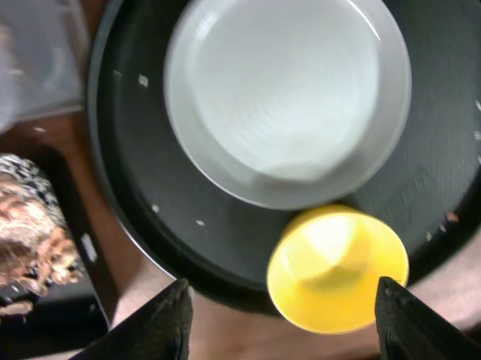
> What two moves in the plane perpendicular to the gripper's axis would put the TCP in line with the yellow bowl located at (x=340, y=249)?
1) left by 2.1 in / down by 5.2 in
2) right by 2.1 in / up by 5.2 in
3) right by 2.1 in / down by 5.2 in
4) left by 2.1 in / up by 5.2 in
3)
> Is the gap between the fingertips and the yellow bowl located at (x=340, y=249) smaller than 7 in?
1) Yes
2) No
2)
